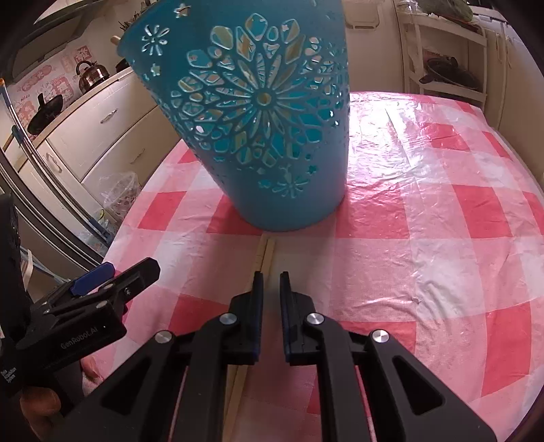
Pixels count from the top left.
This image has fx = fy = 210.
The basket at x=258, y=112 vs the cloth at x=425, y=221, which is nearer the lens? The basket
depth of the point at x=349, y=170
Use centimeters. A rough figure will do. Approximately 17 centimeters
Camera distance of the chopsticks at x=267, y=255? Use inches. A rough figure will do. Approximately 6 inches
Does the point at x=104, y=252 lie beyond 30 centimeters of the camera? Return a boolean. True
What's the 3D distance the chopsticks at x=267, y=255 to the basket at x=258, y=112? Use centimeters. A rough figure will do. Approximately 10 centimeters
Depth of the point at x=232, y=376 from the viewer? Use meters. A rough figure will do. Approximately 0.10 meters
